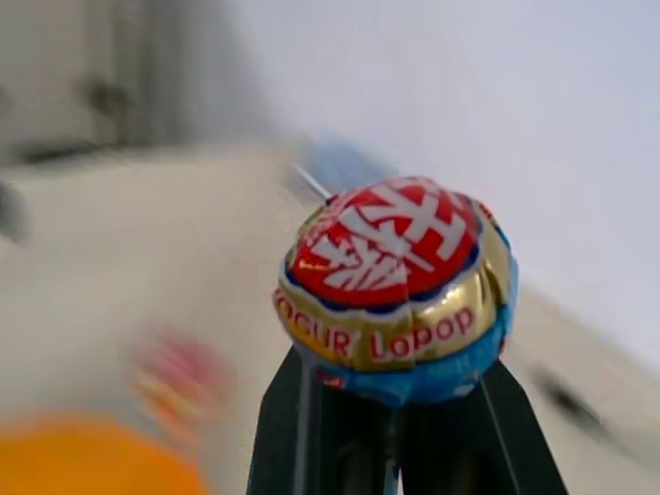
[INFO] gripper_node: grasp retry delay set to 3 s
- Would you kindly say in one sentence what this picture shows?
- It shows a close-up of a colourfully wrapped sweet held in a black gripper, with a blurred room behind it.
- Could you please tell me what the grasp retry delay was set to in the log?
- 3 s
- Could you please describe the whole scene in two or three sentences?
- A wrapped lollipop in red, gold and blue is held up close to the camera by a dark gripper. Behind it is a blurry pale surface with a pinkish-red item and a bright orange object on the left. A pale wall fills the upper right of the background.
- Depth comparison between the point at (577, 408) and the point at (392, 446): which is farther? Return JSON.
- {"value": "point at (577, 408)"}
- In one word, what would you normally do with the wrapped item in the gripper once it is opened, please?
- Eat
